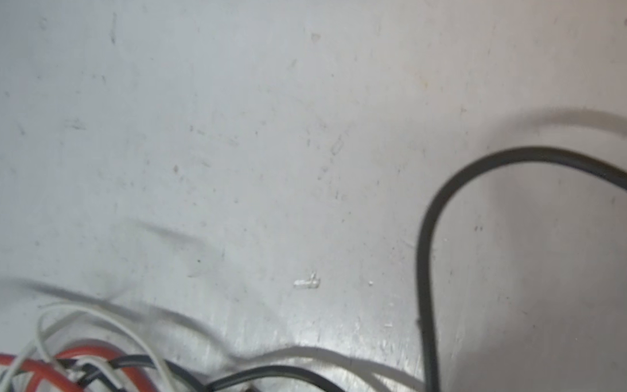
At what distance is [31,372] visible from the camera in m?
0.159

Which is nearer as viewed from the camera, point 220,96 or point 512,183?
point 512,183

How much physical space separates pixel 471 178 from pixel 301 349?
2.75 inches

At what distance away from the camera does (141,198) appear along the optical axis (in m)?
0.150

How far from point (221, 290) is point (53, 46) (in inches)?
4.06

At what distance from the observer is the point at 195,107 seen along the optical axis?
13.8 cm

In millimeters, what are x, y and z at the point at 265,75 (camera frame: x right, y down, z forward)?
(-12, -33, 124)

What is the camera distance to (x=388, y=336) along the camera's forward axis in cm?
10.5

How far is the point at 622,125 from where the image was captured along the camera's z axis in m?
0.078

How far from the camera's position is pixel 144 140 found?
149mm

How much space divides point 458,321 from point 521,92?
0.058 m

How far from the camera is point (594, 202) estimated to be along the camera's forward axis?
0.081 metres

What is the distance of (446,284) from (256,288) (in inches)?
2.37

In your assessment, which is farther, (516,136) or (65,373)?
(65,373)

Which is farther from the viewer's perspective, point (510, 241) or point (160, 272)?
point (160, 272)

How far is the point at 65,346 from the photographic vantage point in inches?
6.40

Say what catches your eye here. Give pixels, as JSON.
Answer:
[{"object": "black cable", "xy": [601, 173]}]

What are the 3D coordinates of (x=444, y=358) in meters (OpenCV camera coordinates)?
(0.036, 0.042, 0.097)
